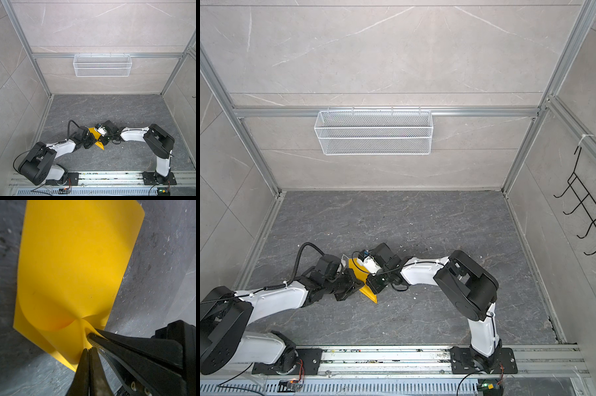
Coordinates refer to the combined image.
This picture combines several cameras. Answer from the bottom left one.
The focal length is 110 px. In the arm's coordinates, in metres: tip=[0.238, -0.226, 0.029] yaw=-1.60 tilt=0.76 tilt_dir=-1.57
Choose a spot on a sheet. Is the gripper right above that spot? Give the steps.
Sheet: at (77, 259)
Spot straight below the gripper: (80, 348)
Gap right in the picture ≈ 0.005 m (measured parallel to the ground, though from here the point appears left of the landing spot)
Gap up in the picture ≈ 0.073 m
Picture right, in the arm's axes = (cos(yaw), sin(yaw)) = (cos(-1.60), sin(-1.60)) = (-0.029, -1.000)
Picture up, in the arm's axes = (-sin(yaw), cos(yaw)) = (1.000, -0.029)
Move = gap right · picture right + gap up · picture up = 0.005 · (-0.029, -1.000) + 0.073 · (1.000, -0.029) = (0.073, -0.007) m
Goal = tip + move = (0.238, -0.226) + (0.073, -0.007) = (0.311, -0.233) m
Distance to move = √(0.073² + (-0.007)²) = 0.073 m
Lined up (within 0.02 m)? 0.073 ≥ 0.02, so no
